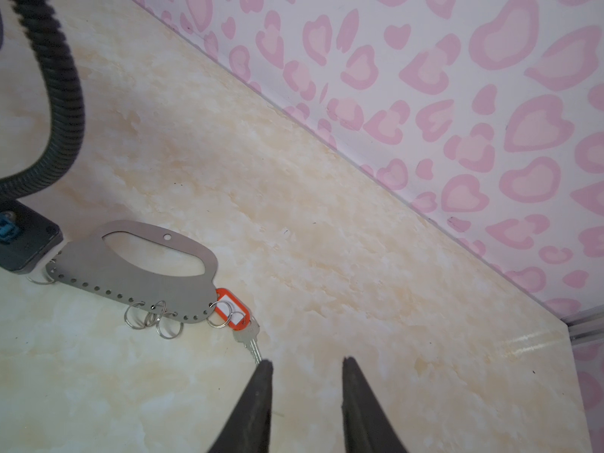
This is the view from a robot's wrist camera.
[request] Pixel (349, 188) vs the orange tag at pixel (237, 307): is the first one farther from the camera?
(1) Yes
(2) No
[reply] (1)
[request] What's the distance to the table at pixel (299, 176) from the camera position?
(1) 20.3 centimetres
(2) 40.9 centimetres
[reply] (2)
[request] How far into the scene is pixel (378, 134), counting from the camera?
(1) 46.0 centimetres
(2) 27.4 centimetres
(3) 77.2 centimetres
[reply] (1)
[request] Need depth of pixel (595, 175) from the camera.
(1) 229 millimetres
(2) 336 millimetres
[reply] (2)
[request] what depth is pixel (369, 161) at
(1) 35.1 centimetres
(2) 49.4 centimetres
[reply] (2)
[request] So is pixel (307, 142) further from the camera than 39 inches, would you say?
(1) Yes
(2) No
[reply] (2)
